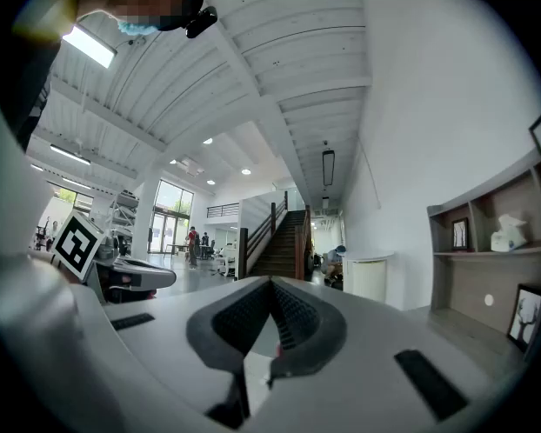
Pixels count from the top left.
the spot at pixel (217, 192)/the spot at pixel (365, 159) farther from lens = The spot at pixel (217, 192)
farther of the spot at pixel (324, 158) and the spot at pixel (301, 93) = The spot at pixel (324, 158)
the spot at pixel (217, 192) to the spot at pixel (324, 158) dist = 17.4 ft
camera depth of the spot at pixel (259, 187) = 18.0 ft
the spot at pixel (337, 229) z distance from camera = 16.2 ft
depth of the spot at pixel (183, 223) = 18.0 ft
